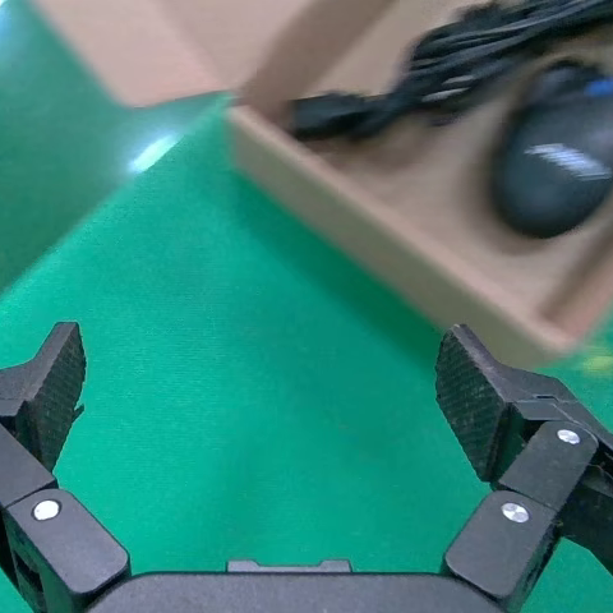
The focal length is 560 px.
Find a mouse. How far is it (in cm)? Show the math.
Location: (570, 133)
Edge pixels: (525, 234), (602, 67)
Size in pixels = √((602 - 525)² + (234 - 67)²) = 184 px
Actual size ≈ 8.5 cm
Depth = focal length × actual size / size in pixels = 560 × 8.5 / 184 = 25.9 cm
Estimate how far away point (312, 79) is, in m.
0.280
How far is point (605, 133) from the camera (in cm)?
24.4
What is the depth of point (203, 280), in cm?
28.0
